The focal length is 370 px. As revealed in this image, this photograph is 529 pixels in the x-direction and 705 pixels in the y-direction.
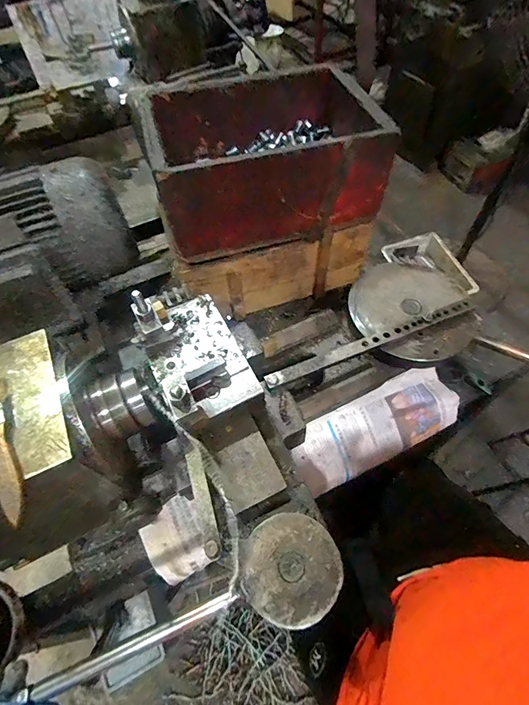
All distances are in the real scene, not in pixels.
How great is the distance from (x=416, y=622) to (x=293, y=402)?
26.6 cm

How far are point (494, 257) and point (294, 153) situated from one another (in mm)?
1689

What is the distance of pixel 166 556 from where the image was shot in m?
0.542

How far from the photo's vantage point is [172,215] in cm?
53.9

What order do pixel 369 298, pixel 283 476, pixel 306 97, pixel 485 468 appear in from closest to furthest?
pixel 283 476, pixel 369 298, pixel 306 97, pixel 485 468

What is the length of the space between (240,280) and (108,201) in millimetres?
245

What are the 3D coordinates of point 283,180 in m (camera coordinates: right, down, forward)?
(0.028, -0.250, 0.544)

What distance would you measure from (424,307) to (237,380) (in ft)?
1.050

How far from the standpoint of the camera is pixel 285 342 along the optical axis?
0.592 m

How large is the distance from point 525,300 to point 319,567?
1784mm

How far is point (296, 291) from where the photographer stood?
2.437ft

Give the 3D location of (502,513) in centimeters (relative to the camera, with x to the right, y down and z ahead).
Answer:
(77.7, 52.4, 121.8)

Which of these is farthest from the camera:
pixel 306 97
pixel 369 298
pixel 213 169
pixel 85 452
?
pixel 306 97

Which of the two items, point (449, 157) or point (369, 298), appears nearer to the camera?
point (369, 298)

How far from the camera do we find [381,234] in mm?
866

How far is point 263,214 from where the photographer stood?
0.584 m

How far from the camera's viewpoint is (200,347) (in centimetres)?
49.3

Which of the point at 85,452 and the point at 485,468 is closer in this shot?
the point at 85,452

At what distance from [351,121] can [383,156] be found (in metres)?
0.191

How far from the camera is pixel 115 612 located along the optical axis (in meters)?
0.545

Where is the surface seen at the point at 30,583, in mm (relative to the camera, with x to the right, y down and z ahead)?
(-723, 712, 1151)

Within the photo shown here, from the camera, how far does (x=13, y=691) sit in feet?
1.276

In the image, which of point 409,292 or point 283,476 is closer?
point 283,476
